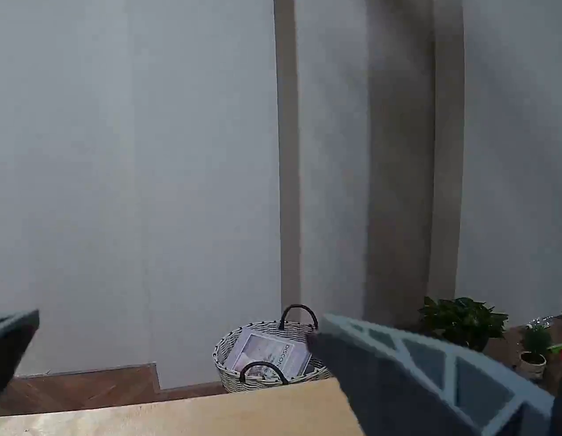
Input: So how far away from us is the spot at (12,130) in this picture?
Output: Approximately 4.6 feet.
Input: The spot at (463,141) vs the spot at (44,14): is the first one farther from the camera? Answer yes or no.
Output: Yes.
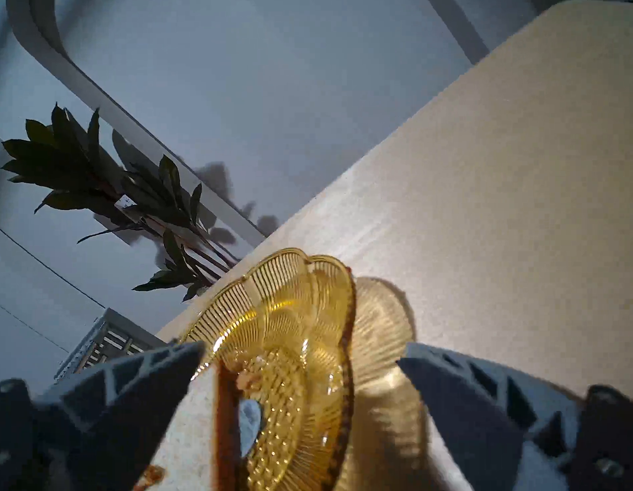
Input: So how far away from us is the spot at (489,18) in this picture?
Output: Approximately 4.2 feet.
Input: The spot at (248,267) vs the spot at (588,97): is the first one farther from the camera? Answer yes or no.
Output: Yes.
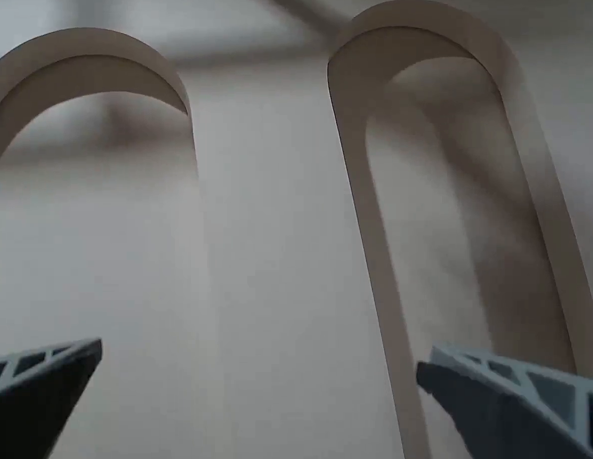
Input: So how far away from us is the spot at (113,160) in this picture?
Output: Approximately 5.7 feet.
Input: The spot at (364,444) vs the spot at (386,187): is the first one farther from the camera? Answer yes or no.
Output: No.
